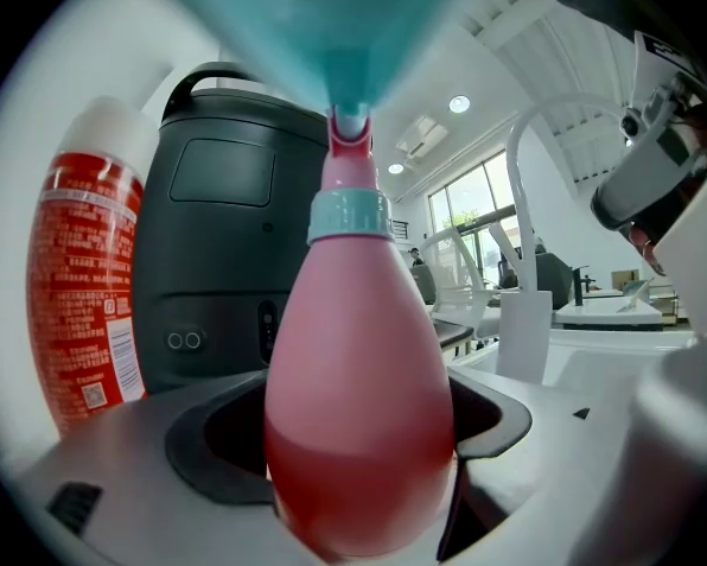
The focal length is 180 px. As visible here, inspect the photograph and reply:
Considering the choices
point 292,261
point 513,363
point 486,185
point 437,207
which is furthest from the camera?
point 437,207

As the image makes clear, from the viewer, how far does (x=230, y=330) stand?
0.723ft

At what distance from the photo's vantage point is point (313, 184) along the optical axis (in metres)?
0.32

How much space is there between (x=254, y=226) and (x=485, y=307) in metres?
0.87

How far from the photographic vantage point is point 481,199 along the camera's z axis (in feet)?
13.77

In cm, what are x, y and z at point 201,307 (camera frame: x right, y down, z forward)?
(-20.9, 3.3, 20.2)

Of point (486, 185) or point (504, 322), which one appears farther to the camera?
point (486, 185)

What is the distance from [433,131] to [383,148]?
162.9 cm

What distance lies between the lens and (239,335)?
0.23m

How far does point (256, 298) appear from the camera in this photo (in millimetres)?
245

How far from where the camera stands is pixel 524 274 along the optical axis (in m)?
0.13

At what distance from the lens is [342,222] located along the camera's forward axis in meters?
0.07

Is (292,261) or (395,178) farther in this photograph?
(395,178)

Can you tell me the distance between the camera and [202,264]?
20.8cm

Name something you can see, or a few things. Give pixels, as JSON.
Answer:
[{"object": "bottle", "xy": [357, 390]}]

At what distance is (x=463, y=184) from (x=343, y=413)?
6449 millimetres

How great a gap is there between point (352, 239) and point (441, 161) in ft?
20.33

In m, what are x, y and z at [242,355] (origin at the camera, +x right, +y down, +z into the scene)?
(-0.160, 0.103, 0.224)
